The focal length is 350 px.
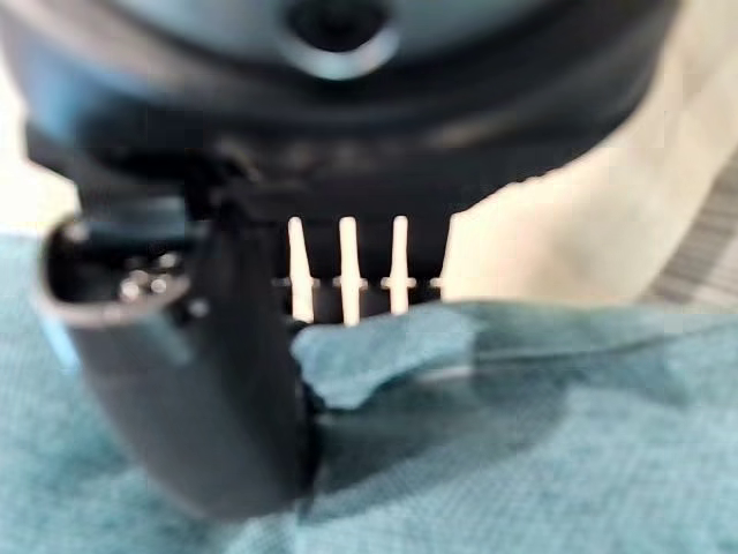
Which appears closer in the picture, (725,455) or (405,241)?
(725,455)

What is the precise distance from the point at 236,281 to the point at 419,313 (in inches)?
2.69

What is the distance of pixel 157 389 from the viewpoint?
6.5cm

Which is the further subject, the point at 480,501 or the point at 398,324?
the point at 398,324

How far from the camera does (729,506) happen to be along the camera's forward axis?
73mm

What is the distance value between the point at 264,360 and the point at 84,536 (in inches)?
3.13

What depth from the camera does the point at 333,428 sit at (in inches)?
4.00

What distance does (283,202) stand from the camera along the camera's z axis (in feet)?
0.229

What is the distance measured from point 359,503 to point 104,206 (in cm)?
8.6

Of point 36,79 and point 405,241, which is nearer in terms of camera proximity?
point 36,79

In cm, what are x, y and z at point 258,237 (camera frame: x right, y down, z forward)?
(-2.4, -1.1, 7.6)

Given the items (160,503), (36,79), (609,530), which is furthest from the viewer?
(160,503)

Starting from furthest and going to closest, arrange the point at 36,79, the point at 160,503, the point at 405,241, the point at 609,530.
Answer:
the point at 405,241 > the point at 160,503 > the point at 609,530 > the point at 36,79

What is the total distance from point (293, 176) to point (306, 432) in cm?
7.0

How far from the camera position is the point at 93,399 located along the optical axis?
0.220ft

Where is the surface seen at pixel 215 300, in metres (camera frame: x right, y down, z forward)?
(-0.028, 0.002, 0.063)

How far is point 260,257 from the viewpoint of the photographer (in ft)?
0.243

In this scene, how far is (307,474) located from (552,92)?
10.0cm

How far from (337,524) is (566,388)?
0.070m

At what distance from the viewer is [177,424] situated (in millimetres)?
70

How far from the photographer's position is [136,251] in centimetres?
6.6

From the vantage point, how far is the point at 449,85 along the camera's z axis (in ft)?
0.147

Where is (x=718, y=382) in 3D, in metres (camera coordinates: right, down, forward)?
(0.091, 0.024, 0.089)
